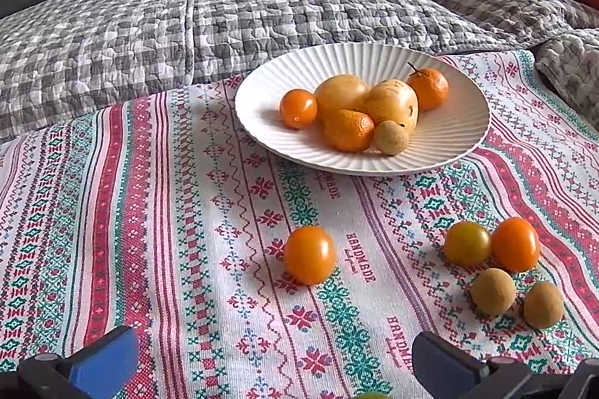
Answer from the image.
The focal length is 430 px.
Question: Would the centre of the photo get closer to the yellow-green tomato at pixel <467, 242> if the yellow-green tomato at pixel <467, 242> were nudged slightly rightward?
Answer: no

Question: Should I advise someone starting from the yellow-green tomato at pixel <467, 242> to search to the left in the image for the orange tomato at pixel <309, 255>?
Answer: yes

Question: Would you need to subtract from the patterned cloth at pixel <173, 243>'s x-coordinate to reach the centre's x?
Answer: no

